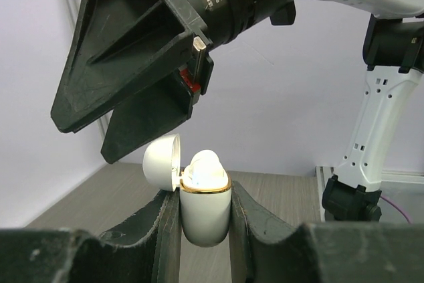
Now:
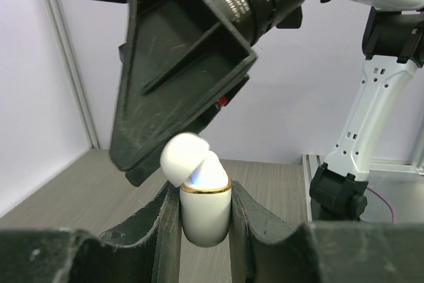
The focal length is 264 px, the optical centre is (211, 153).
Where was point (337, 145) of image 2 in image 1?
[346, 157]
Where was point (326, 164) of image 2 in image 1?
[336, 176]
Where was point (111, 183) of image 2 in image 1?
[128, 194]
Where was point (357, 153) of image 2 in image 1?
[366, 164]
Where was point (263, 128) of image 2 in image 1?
[276, 141]
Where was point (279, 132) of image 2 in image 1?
[292, 144]
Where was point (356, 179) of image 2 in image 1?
[367, 190]
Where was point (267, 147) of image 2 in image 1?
[280, 159]
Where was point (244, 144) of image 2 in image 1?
[257, 157]
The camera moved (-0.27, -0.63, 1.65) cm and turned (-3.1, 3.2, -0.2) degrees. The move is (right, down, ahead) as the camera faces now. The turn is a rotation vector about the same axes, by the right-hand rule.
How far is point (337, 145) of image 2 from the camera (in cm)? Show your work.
Same point in image 1: (346, 157)
Lens distortion: small
Corrected for the turn = (346, 157) rotated by (3.1, -3.2, 0.2) degrees = (328, 143)
Disparity in x = 328 - 337 = -9 px, too small to triangulate
Estimated depth: about 45.0 cm
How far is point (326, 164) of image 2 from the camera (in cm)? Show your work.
Same point in image 1: (336, 176)
Lens distortion: small
Corrected for the turn = (336, 176) rotated by (3.1, -3.2, 0.2) degrees = (318, 162)
Disparity in x = 318 - 326 = -8 px, too small to triangulate
Estimated depth: about 45.7 cm
